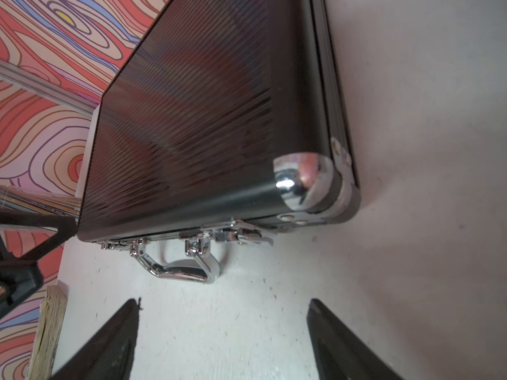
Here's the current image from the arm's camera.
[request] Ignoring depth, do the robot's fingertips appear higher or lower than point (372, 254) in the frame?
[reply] lower
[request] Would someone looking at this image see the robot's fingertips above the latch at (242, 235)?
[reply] no
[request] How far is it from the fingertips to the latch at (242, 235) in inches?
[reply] 1.3
